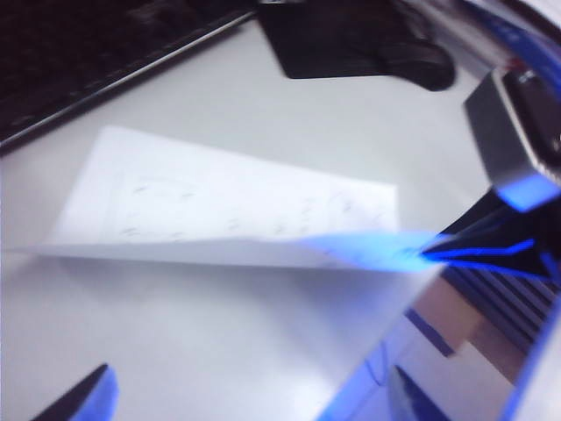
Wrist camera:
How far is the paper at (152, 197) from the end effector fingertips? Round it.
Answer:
28 cm
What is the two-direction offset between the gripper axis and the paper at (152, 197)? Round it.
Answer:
11 cm to the left, 8 cm down
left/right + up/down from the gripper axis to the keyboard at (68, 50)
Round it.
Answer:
19 cm to the left, 3 cm up
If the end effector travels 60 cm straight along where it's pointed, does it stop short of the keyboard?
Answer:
No
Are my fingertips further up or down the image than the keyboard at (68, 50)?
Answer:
Down
